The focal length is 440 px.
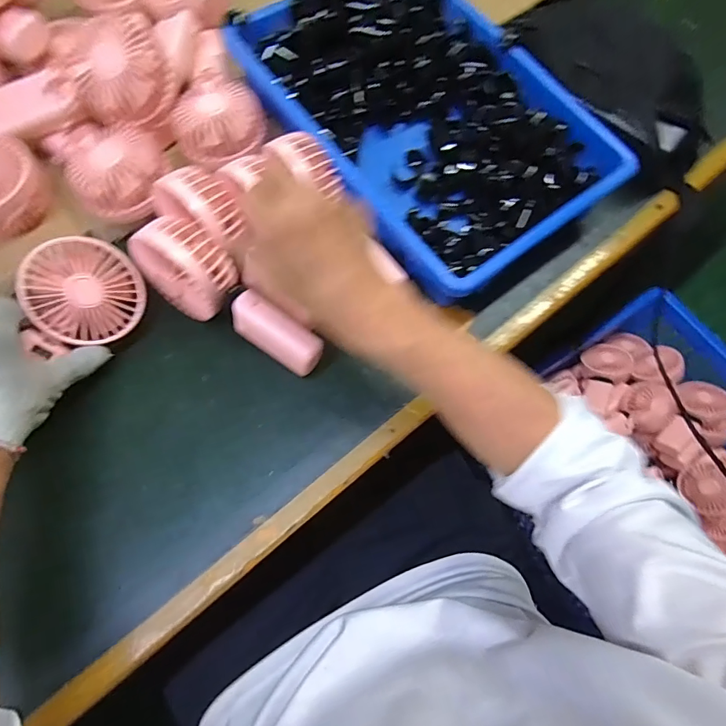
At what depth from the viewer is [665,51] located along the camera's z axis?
47.3cm

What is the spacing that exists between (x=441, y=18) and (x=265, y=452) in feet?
1.595

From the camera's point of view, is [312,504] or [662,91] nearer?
[312,504]

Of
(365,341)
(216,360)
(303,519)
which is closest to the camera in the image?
(365,341)

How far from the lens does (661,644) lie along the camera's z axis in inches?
8.67

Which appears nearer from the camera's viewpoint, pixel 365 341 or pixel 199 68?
pixel 365 341

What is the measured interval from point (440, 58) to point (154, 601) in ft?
1.935

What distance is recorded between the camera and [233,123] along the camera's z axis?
448mm

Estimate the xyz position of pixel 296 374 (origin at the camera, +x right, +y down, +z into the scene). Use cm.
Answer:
(-6.0, 1.2, 39.9)

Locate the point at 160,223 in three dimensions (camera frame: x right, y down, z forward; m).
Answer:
(-0.166, -0.113, 0.372)

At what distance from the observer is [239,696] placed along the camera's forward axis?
1.314 ft

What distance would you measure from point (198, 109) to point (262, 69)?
75mm

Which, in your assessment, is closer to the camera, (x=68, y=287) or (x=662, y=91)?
(x=68, y=287)

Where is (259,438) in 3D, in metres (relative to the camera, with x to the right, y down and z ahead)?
(-0.092, 0.068, 0.385)

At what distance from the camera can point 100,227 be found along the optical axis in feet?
1.515

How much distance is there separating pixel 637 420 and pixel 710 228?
3.092 ft

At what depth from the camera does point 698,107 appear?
0.465 metres

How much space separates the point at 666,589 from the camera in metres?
0.232

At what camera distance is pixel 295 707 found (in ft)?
1.149

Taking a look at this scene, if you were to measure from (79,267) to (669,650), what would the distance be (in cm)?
48.8

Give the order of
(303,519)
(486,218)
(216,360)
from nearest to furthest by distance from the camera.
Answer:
(303,519)
(216,360)
(486,218)

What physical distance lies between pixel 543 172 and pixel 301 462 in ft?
1.239

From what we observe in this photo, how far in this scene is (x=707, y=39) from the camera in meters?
0.702
